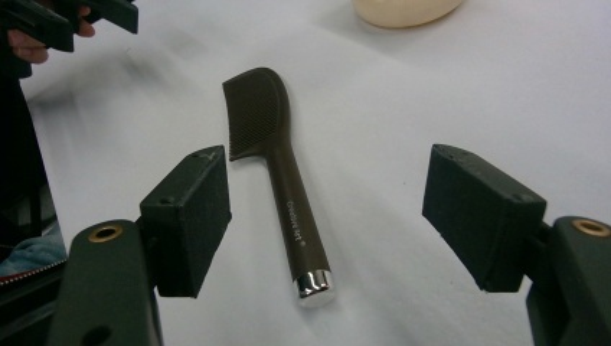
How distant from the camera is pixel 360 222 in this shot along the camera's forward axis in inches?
6.80

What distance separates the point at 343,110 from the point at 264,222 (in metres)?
0.100

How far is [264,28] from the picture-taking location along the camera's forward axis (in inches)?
13.15

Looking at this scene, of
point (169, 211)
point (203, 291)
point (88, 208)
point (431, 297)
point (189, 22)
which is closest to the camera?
point (169, 211)

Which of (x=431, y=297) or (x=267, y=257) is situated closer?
(x=431, y=297)

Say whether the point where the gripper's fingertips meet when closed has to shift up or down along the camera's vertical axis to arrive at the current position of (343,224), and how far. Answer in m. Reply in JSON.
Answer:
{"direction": "down", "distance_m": 0.022}

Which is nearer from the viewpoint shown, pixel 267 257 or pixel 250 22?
pixel 267 257

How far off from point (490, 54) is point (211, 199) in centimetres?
23.1

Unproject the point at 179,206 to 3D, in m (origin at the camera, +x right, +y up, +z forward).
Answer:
(-0.027, -0.007, 0.068)

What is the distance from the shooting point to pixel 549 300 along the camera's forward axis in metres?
0.064

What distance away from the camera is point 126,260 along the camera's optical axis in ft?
0.200

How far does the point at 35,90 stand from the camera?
38.9 centimetres

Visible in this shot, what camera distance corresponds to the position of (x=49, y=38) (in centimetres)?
22.7

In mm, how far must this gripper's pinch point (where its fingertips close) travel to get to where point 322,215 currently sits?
72

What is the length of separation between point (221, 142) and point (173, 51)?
0.594 ft

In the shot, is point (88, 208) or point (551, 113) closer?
point (551, 113)

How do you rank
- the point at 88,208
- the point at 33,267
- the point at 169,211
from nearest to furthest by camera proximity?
the point at 169,211 → the point at 88,208 → the point at 33,267

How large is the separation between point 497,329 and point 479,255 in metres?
0.073

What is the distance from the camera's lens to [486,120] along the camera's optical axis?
19.1cm

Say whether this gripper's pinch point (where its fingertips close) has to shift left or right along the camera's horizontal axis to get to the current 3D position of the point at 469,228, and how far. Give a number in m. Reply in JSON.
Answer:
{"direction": "right", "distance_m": 0.035}

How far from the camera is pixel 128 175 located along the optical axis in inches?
9.80

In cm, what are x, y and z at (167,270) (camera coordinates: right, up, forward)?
(-3.2, -2.3, 7.2)

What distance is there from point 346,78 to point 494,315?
18.5 centimetres

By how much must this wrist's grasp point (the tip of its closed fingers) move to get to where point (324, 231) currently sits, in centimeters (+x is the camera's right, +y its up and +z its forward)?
(0.2, -2.6, 6.3)

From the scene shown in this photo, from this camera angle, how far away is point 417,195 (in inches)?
6.83

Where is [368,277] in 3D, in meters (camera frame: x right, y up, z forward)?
(0.031, -0.052, 0.154)
